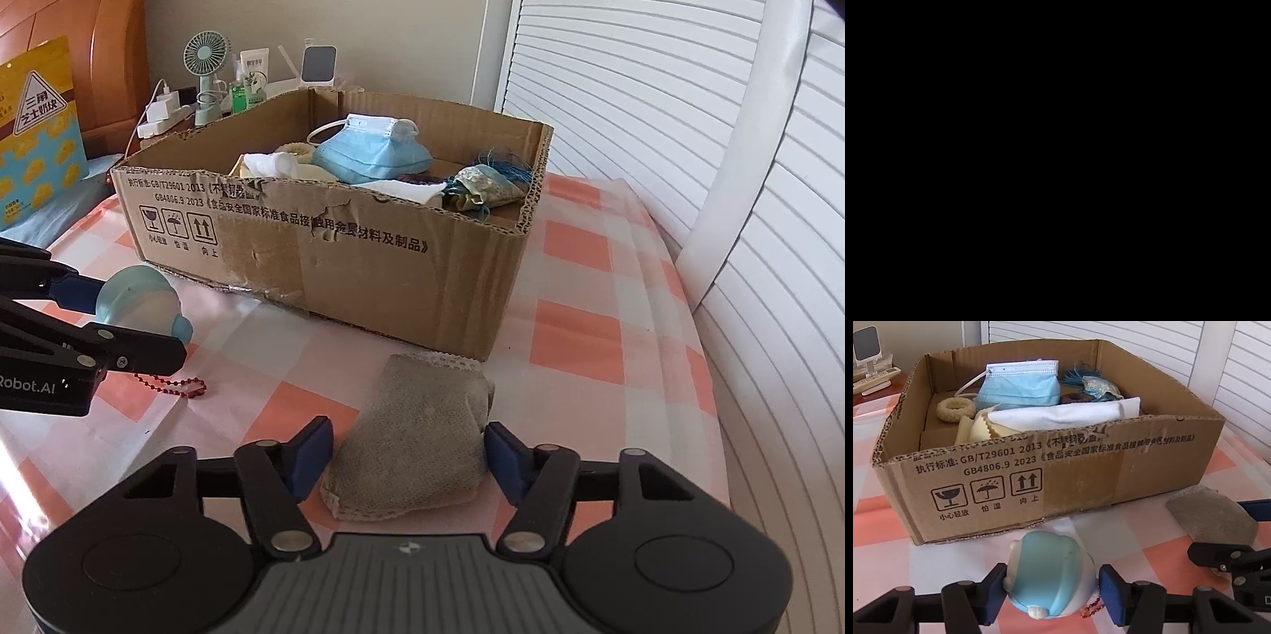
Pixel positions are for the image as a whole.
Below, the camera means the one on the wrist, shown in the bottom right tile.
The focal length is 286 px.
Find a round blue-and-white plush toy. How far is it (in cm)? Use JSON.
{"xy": [1048, 578], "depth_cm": 12.6}
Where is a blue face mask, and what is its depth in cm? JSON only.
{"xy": [1020, 389], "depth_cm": 27.9}
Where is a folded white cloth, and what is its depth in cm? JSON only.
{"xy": [1058, 418], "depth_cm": 18.0}
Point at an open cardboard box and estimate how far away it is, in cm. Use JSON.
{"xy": [1096, 475], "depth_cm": 19.2}
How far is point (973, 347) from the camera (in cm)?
31.7
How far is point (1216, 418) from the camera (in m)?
0.190
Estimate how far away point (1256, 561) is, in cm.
12.9
